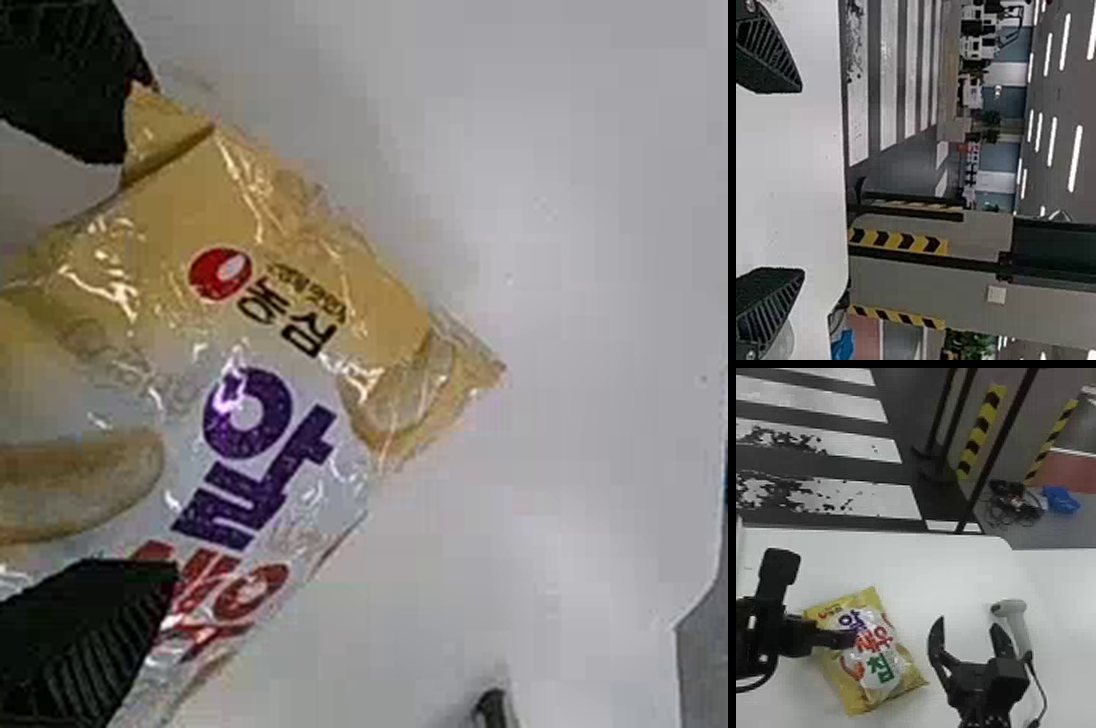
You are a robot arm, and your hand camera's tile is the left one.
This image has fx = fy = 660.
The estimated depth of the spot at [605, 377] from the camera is 405 mm.
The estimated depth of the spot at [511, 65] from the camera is 276 mm.
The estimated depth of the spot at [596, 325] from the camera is 378 mm.
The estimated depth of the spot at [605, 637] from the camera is 572 mm.
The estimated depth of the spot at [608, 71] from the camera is 303 mm.
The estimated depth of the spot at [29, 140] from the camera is 208 mm.
